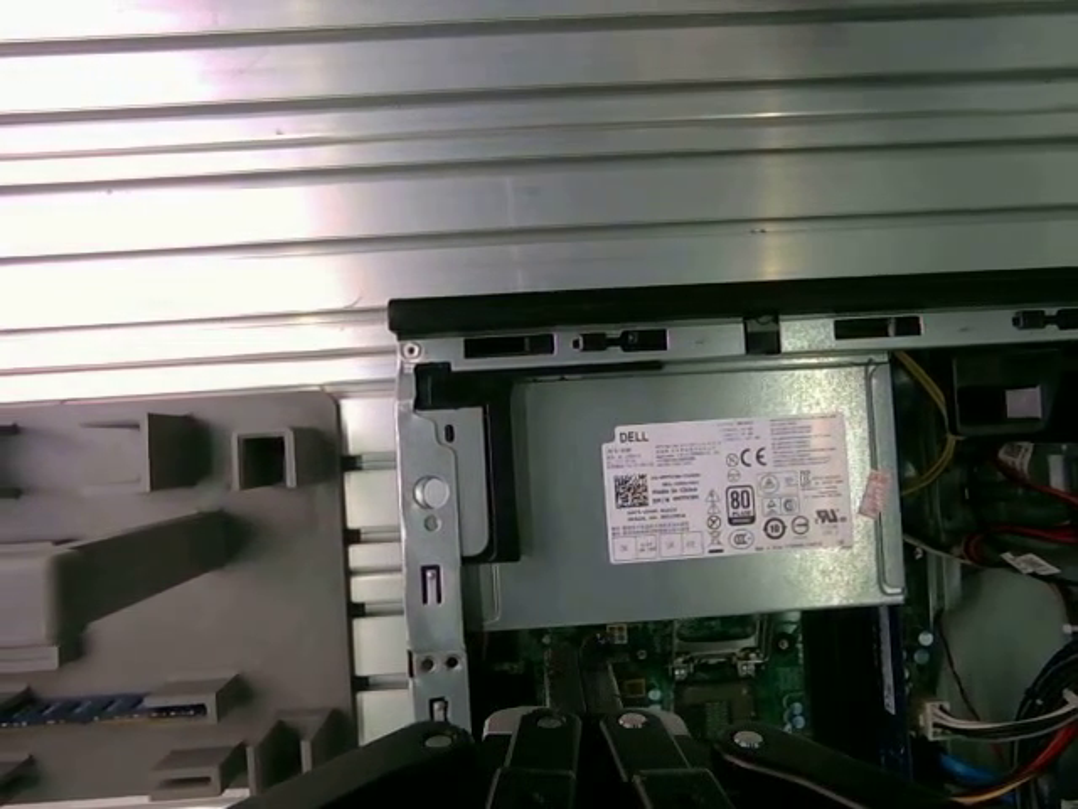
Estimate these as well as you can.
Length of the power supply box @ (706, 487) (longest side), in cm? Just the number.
11.3

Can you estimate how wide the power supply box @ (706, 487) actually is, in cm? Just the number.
7.8

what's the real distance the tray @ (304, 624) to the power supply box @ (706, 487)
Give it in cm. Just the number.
24.8

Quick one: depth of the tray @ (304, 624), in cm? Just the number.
35.6

